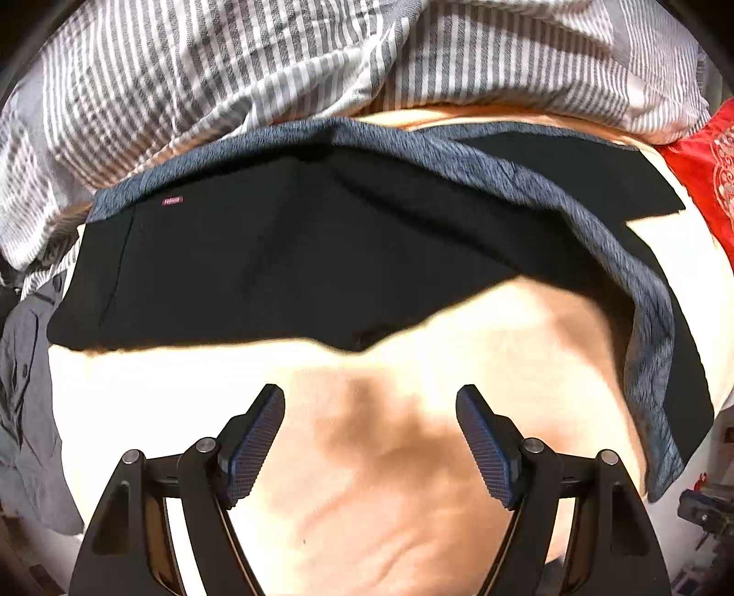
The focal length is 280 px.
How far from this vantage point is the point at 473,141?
234mm

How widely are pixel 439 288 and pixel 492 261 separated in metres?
0.050

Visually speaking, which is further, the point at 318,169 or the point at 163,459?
the point at 318,169

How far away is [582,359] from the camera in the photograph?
0.561 ft

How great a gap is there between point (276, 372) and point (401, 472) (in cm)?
10.4

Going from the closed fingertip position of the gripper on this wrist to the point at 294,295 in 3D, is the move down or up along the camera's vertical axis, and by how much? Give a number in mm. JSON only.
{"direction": "up", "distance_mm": 45}

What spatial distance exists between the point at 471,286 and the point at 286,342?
0.132 meters

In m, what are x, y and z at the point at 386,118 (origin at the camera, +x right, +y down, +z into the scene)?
(0.020, -0.202, 0.247)

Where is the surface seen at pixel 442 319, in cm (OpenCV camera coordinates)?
(5.0, 0.5, 18.5)

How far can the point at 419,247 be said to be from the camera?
7.84 inches

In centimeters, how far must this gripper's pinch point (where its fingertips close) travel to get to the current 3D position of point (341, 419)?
5.3

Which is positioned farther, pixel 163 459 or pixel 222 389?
pixel 222 389

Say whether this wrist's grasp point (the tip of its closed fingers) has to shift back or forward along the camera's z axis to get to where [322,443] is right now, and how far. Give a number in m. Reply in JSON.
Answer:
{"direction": "forward", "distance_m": 0.034}

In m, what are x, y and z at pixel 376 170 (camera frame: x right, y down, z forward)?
(0.006, -0.110, 0.202)

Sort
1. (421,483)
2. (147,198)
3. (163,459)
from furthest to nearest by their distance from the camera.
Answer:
(147,198) > (421,483) > (163,459)

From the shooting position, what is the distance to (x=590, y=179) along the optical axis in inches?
8.49

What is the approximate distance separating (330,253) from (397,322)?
0.068 m

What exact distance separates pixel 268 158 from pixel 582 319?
297mm

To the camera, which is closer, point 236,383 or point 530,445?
point 530,445

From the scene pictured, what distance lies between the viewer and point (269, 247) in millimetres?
197

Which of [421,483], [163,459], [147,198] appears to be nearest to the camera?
[163,459]

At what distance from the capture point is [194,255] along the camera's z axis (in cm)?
19.3

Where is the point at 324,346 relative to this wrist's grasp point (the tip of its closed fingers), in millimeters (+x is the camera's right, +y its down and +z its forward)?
(-28, -12, 53)

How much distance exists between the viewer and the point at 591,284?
18.5 cm

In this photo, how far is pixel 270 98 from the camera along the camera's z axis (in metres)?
0.195

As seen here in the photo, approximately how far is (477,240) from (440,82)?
18.2 cm

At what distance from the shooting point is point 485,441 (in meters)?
0.079
